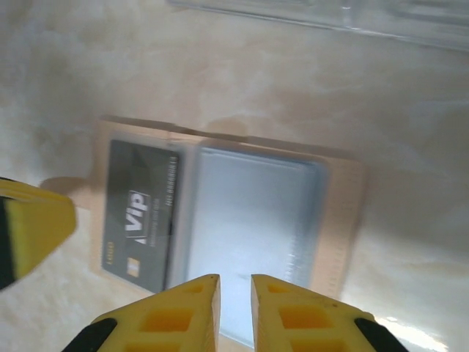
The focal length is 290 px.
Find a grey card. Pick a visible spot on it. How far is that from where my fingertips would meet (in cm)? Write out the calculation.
Where the fingertips would meet: pixel (236, 288), depth ≈ 9.3 cm
Grey card: pixel (142, 174), depth ≈ 16.6 cm
Forward = object depth - fingertip depth = 16.6 - 9.3 = 7.3 cm
Right of the fingertips ≈ -5.4 cm
Down from the fingertips ≈ -3.8 cm
Distance = √(forward² + right² + down²) = √(7.3² + (-5.4)² + (-3.8)²) = 9.8 cm
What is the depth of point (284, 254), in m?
0.132
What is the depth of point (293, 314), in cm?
7.1
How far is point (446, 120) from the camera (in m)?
0.109
